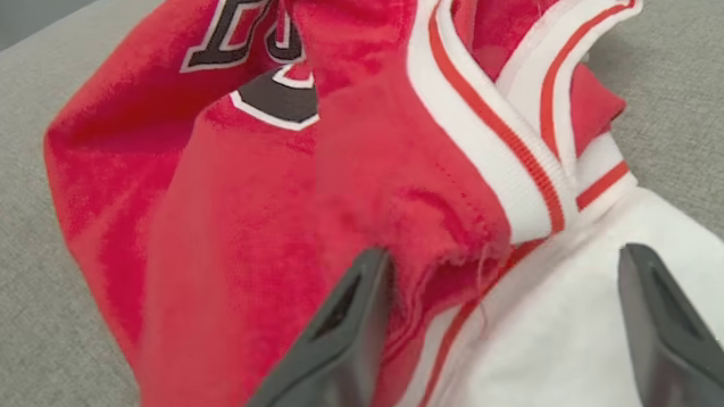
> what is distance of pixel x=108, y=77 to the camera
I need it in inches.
9.1 in or so.
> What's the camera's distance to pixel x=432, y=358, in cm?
Looks like 11.8 cm.
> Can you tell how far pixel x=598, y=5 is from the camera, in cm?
Around 18.3 cm.
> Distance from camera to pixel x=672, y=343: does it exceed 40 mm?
Yes.
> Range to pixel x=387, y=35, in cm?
Maybe 16.1 cm.
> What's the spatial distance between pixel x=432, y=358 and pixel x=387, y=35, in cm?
Around 9.1 cm, point to point.
